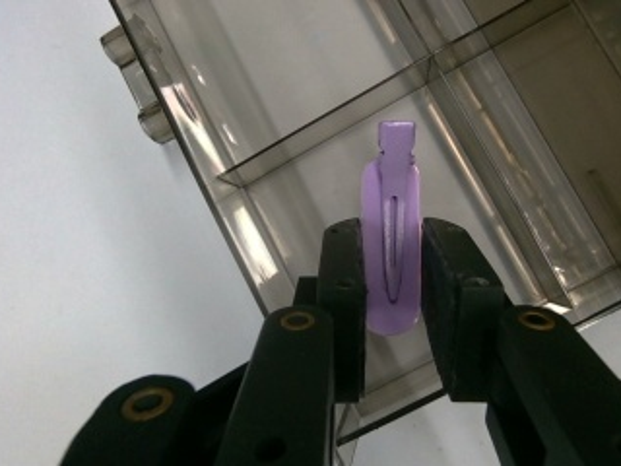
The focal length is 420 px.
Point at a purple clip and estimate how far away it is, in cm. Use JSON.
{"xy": [391, 220], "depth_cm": 9.2}
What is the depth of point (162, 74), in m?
0.111
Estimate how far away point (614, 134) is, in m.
0.119
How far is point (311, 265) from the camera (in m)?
0.125
